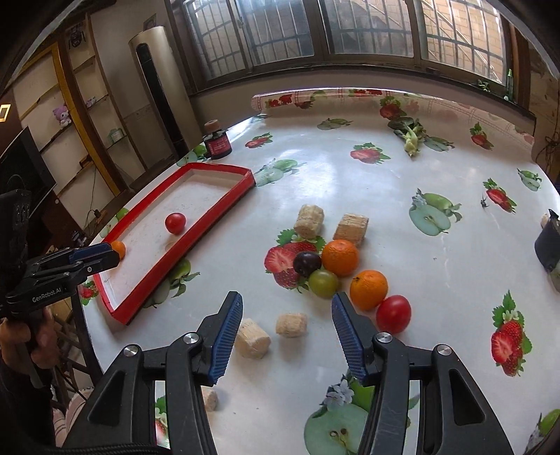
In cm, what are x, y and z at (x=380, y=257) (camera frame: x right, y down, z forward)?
(10.1, 1.8, 21.4)

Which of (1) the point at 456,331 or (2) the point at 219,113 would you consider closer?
(1) the point at 456,331

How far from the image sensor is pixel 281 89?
1.288 metres

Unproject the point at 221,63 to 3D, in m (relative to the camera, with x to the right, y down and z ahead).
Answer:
(-0.633, -1.754, 1.525)

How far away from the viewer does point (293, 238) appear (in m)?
0.257

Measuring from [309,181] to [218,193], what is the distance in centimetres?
15.7

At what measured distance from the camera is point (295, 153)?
15.96 inches

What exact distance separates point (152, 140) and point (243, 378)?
2.393m

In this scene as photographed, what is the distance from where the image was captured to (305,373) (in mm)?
154

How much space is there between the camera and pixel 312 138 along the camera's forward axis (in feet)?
1.454

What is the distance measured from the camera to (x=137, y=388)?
4.6cm

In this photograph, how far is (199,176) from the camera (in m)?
0.424

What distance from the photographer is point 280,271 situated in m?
0.230

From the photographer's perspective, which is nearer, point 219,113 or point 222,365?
point 222,365

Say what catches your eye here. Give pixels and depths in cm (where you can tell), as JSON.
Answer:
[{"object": "red-rimmed tray", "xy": [221, 169], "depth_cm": 37.6}, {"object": "green fruit", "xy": [323, 282], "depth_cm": 18.8}, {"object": "orange", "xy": [119, 249]}, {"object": "red tomato", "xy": [175, 222], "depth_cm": 29.3}, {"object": "dark plum", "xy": [307, 263], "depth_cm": 20.5}]

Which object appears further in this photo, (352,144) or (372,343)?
(352,144)

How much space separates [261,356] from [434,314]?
0.164 m

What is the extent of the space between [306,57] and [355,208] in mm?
1497
